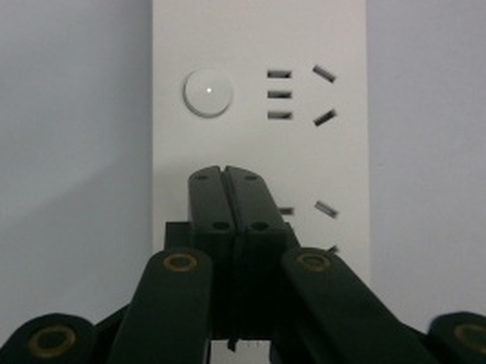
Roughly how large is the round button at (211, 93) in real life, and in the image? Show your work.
Actual span ~ 1.5 cm
Endpoints: (182, 93), (232, 93)
Span in pixels = 232 - 182 = 50 px
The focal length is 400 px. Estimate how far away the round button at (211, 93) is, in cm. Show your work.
Distance from the camera = focal length * actual span / span in pixels = 400 * 1.5 / 50 = 12.0 cm
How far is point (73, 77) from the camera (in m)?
0.148
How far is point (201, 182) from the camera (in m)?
0.098
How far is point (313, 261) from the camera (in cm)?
7.7
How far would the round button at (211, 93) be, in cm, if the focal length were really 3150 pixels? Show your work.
Distance from the camera = focal length * actual span / span in pixels = 3150 * 1.5 / 50 = 94.5 cm
